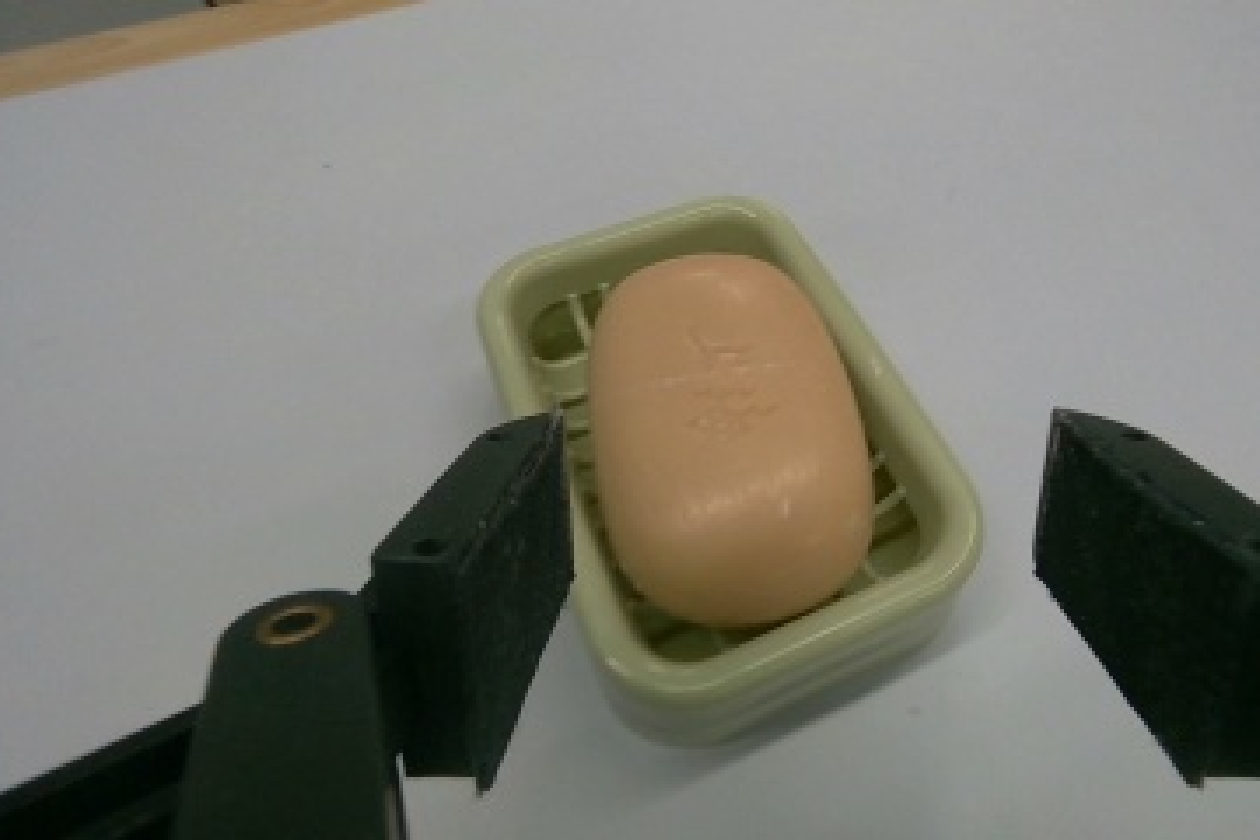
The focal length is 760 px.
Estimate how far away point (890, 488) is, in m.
0.17
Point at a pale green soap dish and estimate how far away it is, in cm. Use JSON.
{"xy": [694, 680], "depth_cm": 13.8}
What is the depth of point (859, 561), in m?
0.15
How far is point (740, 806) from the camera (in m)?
0.15
